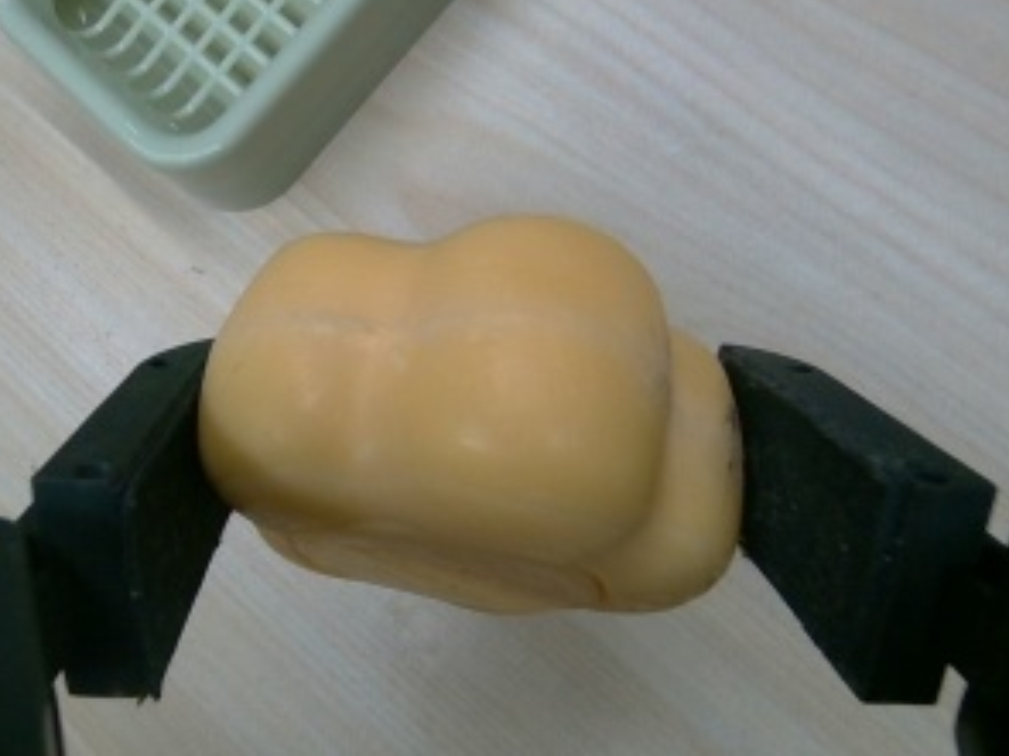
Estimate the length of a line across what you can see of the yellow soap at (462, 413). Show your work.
Real size: about 6.1 cm
Edge pixels: (200, 413), (733, 413)
Apparent size = 733 - 200 = 533 px
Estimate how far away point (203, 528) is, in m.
0.085
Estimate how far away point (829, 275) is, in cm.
16.7
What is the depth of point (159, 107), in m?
0.183
